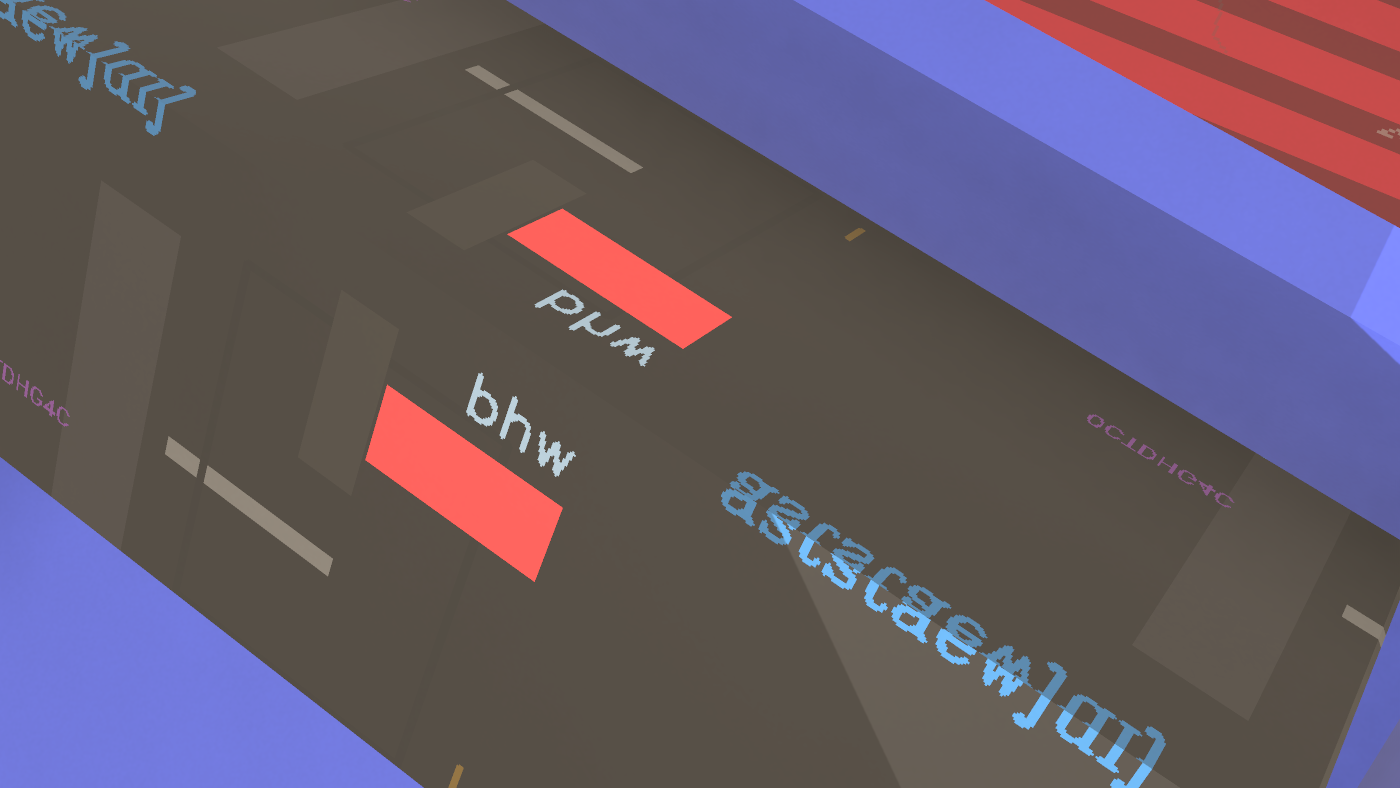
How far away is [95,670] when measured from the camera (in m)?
0.292

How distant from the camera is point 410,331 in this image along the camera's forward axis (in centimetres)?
20.0

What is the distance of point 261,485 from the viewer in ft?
0.732

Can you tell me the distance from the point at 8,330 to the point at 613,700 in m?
0.104

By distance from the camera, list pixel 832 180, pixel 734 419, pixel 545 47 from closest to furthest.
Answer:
pixel 734 419 → pixel 545 47 → pixel 832 180

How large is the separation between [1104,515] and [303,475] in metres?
0.100

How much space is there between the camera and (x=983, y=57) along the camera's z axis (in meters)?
0.227

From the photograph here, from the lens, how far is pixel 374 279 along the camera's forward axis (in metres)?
0.200

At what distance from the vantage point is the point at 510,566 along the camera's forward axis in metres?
0.205

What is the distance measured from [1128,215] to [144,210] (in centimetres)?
12.7

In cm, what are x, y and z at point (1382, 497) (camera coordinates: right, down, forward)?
(10.1, 1.5, 25.3)

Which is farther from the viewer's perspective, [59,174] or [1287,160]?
[1287,160]

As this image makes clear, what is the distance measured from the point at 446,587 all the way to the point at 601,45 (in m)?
0.123

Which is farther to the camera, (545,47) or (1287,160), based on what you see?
(1287,160)

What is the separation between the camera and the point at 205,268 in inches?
8.42

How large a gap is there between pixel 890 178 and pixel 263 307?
10.3cm

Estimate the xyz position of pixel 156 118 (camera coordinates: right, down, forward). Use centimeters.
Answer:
(-6.7, -3.4, 20.9)

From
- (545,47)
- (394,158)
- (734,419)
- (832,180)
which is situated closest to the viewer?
(734,419)

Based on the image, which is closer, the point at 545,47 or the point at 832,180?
the point at 545,47

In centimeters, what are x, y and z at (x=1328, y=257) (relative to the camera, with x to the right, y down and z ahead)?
(7.9, -1.7, 21.3)

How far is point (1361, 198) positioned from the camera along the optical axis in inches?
11.55

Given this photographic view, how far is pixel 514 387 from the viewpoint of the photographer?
0.639 ft

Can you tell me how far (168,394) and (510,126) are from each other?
0.058 meters
